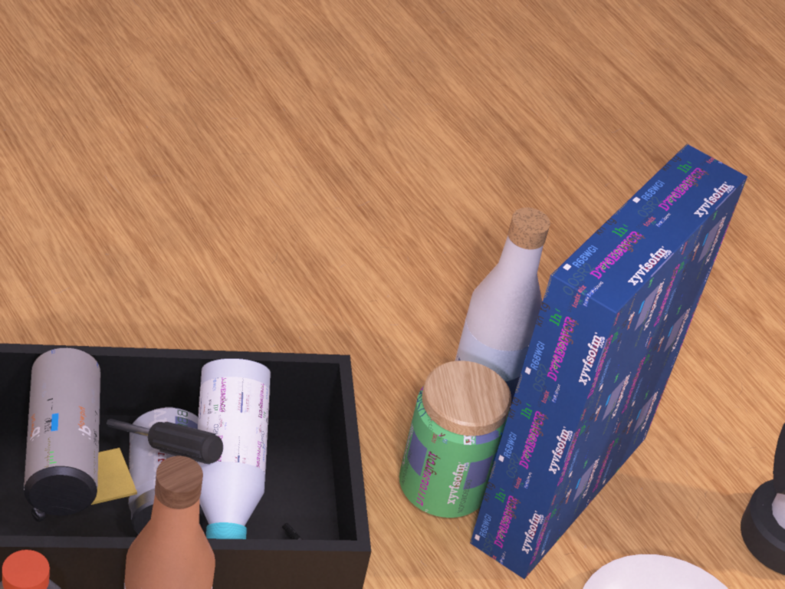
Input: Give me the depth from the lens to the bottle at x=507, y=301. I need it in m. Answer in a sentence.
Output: I'd say 1.35 m.
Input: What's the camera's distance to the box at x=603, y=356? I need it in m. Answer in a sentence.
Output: I'd say 1.18 m.
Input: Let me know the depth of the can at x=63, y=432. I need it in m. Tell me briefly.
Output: About 1.26 m from the camera.
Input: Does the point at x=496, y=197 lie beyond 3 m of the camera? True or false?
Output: false
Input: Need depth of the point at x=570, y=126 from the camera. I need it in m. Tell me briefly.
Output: Around 1.79 m.
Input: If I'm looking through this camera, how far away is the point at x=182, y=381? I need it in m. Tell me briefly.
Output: Somewhere near 1.39 m.
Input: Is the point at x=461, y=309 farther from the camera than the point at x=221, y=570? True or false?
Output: true
